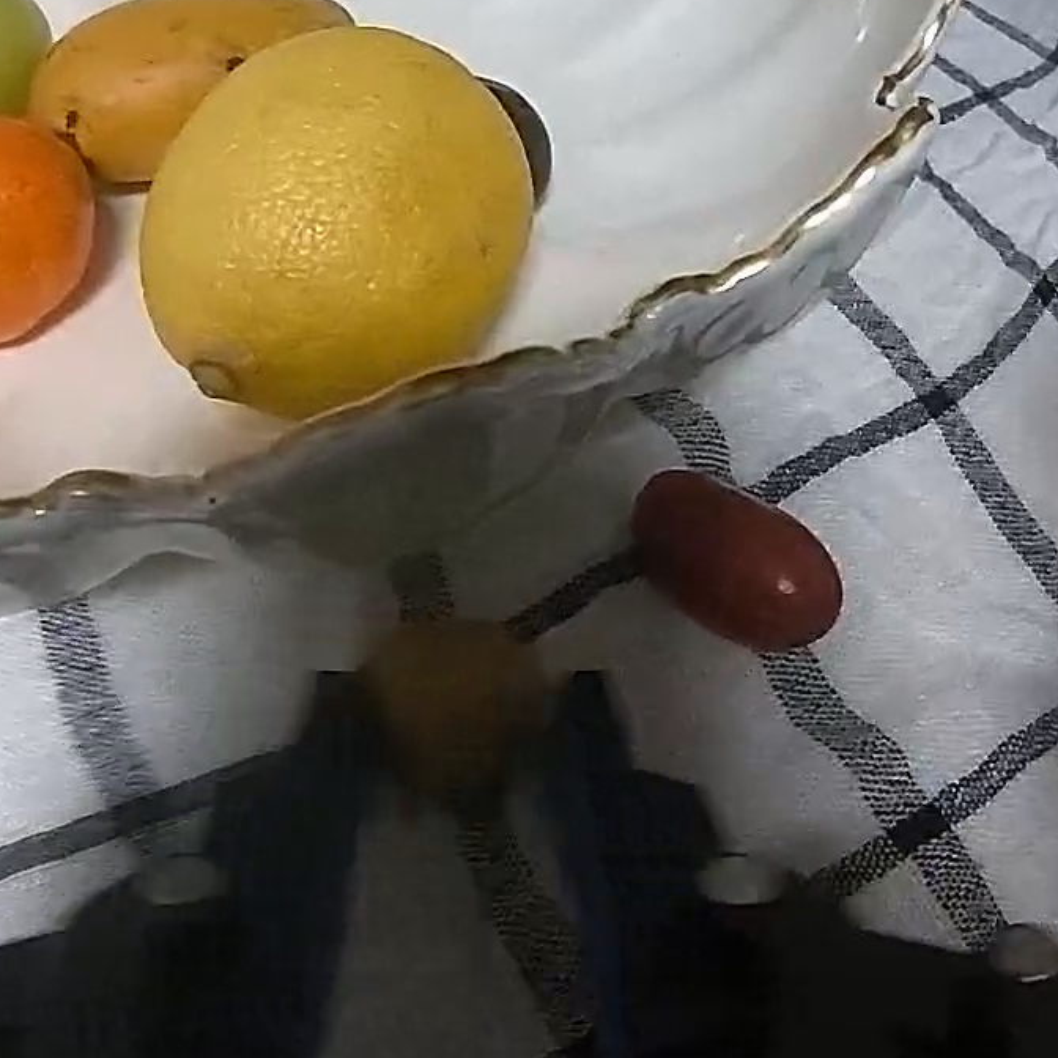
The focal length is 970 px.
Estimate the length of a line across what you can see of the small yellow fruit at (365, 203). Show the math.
True size ≈ 5.7 cm
Opposite edges: (141, 286), (519, 147)
Size in pixels = √((519 - 141)² + (286 - 147)²) = 403 px
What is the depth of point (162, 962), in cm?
6.5
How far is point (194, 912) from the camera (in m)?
0.07
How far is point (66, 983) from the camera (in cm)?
6.1
